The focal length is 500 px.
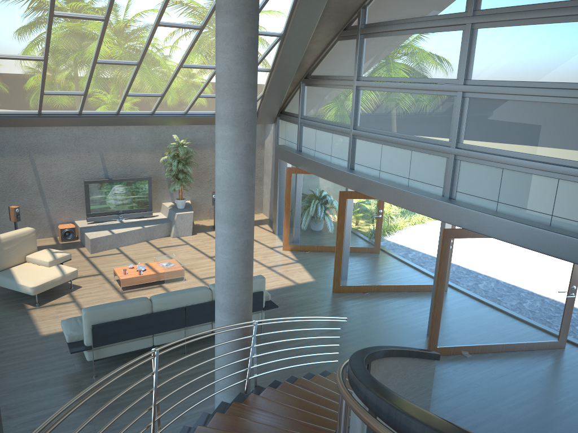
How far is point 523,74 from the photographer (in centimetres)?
625

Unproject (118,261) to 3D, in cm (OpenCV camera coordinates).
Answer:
(-362, 96, 1060)

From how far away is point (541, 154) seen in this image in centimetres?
618

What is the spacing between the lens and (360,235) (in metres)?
9.27

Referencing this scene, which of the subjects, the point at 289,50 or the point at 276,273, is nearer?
the point at 289,50

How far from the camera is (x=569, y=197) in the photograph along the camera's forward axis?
19.5ft

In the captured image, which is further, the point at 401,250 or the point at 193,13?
the point at 401,250

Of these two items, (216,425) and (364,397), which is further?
(216,425)

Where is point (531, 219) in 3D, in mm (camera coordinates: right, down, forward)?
(3093, 32, 6371)

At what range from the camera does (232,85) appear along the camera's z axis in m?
4.37

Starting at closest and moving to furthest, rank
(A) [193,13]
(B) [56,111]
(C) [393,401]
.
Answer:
(C) [393,401], (A) [193,13], (B) [56,111]

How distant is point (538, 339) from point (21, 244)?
891 centimetres

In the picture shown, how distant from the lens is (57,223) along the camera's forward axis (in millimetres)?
11950

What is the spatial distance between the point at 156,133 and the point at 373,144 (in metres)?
6.18

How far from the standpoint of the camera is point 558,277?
7441 mm

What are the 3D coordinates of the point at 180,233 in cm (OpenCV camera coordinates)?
(-268, 43, 1236)

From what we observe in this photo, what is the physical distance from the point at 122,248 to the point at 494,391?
822 cm

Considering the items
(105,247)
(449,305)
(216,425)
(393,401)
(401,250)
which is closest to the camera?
(393,401)

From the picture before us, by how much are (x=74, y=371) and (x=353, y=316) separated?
4414mm

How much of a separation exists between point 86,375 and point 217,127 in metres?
4.09

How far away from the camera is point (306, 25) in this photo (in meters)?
8.81

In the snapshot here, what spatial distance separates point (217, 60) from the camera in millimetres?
4407

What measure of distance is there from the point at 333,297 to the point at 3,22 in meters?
6.86
